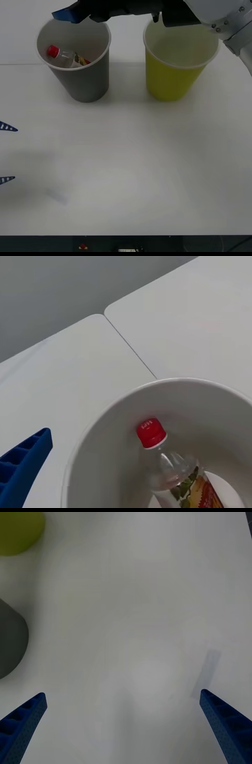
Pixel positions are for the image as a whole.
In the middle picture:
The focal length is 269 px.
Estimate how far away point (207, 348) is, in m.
0.620
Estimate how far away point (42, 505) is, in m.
0.460
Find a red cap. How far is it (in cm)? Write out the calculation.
Pixel: (151, 431)
Edges: (145, 421), (157, 445)
Apparent span = sqrt((157 - 145)**2 + (445 - 421)**2) = 27 px
Actual span ~ 3.2 cm
Distance from the camera = focal length * actual span / apparent span = 269 * 3.2 / 27 = 31.9 cm
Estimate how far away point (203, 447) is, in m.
0.358
